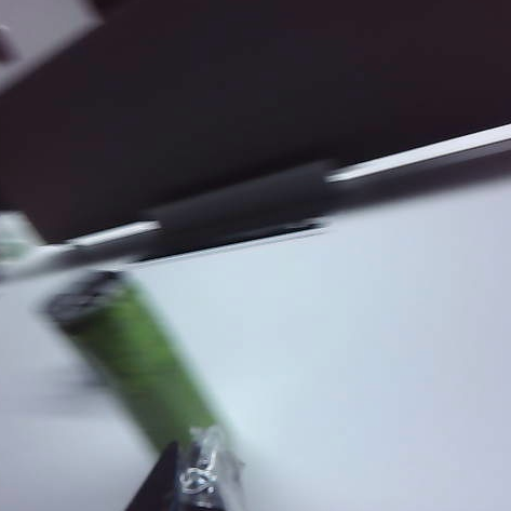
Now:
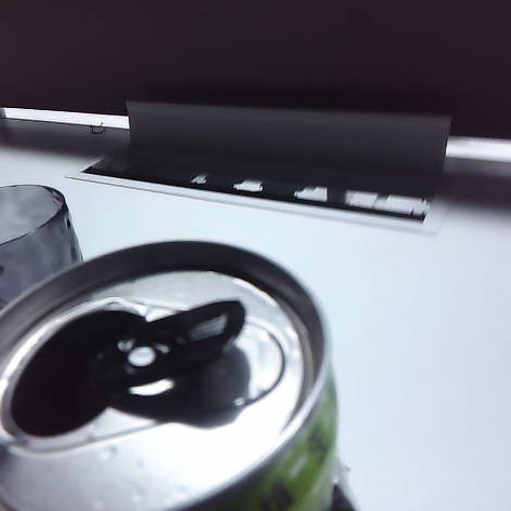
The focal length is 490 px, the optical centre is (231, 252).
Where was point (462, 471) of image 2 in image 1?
[286, 336]
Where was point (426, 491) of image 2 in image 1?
[268, 348]
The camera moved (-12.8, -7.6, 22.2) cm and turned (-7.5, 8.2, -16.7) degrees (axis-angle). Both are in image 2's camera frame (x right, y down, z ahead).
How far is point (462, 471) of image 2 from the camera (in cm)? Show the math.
Match in image 1: (286, 336)
Lens distortion: small
Without the rotation = (286, 336) rotated by (7.5, -8.2, 16.7) degrees = (199, 274)
Disparity in x = 199 - 462 = -263 px
Pixels from centre = 199 - 231 = -32 px
Depth = (focal length * move right - pixels from centre * move ahead) / disparity = (490 * (-12.8) - (-32) * 22.2) / (-263) = (-6272 - (-710.4)) / (-263) = -5561.6 / (-263) = 21.1 cm
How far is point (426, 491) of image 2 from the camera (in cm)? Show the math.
Match in image 1: (268, 348)
Lens distortion: small
Without the rotation = (268, 348) rotated by (7.5, -8.2, 16.7) degrees = (179, 280)
Disparity in x = 179 - 426 = -247 px
Pixels from centre = 179 - 231 = -52 px
Depth = (focal length * move right - pixels from centre * move ahead) / disparity = (490 * (-12.8) - (-52) * 22.2) / (-247) = (-6272 - (-1154.4)) / (-247) = -5117.6 / (-247) = 20.7 cm
